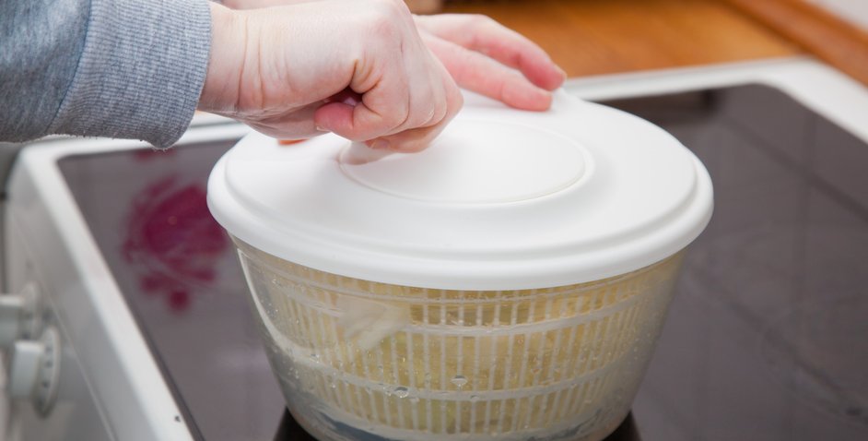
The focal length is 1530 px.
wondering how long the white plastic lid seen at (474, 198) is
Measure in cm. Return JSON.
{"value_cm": 24.7}

